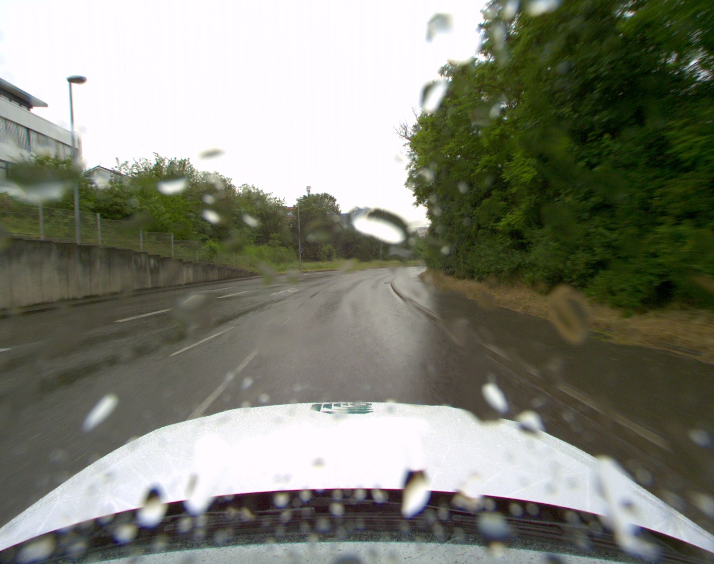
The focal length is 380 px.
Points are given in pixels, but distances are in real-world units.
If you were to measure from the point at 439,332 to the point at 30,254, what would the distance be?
12444 mm

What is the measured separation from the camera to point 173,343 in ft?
23.0

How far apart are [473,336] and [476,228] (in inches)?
351

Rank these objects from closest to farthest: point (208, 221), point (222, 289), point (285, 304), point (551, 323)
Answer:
1. point (551, 323)
2. point (285, 304)
3. point (222, 289)
4. point (208, 221)

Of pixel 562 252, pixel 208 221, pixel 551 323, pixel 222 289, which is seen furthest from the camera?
pixel 208 221

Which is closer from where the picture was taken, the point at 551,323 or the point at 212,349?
the point at 212,349

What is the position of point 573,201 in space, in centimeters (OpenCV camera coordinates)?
(468, -176, 841)

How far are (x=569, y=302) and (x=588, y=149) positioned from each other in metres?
3.44

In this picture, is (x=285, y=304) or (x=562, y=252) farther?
(x=285, y=304)

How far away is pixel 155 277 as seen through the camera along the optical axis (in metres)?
17.4

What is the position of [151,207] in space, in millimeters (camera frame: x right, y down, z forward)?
(-11752, -4170, 20574)

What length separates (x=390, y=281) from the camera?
27.5 metres

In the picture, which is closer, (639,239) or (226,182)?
(639,239)

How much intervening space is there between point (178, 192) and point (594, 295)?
25453 mm

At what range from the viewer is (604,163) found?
7850 millimetres

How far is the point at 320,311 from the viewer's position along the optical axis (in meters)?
11.2

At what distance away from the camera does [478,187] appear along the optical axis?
1492 cm

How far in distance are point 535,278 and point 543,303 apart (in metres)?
1.17

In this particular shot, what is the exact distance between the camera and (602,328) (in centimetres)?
705

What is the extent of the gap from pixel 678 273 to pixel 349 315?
6.97 m

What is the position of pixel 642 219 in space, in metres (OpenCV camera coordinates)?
(5.41, -1.19, 7.44)

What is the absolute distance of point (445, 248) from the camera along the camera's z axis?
21.4 meters

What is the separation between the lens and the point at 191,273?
20.9 m
